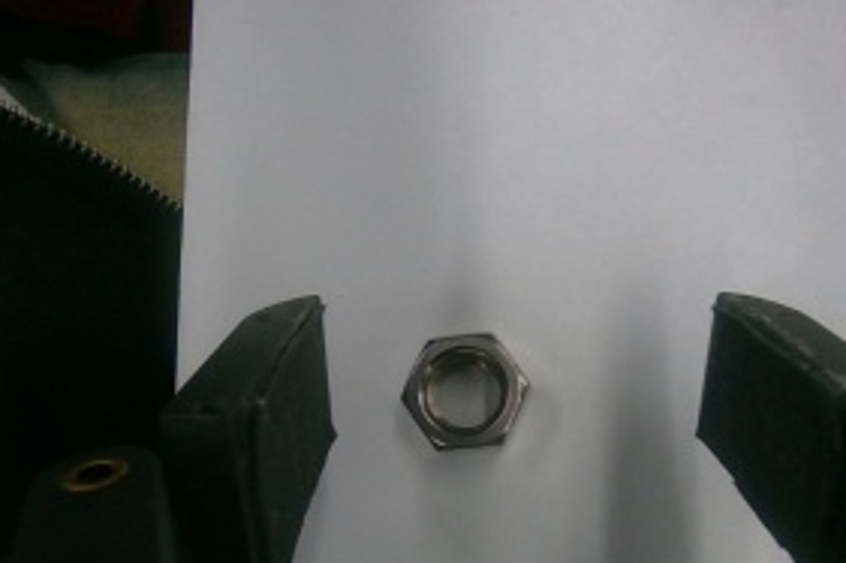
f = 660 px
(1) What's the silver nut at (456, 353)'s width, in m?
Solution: roughly 0.022 m
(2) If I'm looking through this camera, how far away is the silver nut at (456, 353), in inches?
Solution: I'd say 4.7 in.
